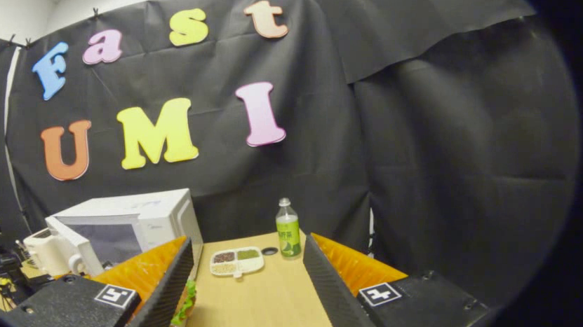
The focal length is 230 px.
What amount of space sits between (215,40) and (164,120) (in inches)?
19.01

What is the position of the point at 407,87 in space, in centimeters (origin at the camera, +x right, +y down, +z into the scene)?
(41.1, -27.7, 65.1)

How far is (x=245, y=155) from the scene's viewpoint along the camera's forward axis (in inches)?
35.54

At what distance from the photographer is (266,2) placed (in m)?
0.876

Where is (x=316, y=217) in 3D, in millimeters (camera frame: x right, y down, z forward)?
(121, 273, 981)

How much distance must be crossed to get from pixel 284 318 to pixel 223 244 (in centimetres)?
47.3

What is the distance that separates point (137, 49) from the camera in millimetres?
731

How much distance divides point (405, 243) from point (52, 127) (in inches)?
66.68

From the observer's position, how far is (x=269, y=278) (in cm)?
52.6

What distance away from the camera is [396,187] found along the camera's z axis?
81.9cm

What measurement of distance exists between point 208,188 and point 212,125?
11.67 inches

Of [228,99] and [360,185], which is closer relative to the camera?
[228,99]

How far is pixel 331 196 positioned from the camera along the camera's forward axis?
98.6cm

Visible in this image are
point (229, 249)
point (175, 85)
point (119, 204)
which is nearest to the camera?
point (119, 204)

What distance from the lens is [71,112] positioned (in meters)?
0.618

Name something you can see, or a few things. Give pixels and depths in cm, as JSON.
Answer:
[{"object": "leaves", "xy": [187, 304], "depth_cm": 29.1}, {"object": "green bottle", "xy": [287, 238], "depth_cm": 60.3}]

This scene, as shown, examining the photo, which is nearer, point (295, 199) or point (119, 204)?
point (119, 204)

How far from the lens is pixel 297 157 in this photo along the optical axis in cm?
95.8
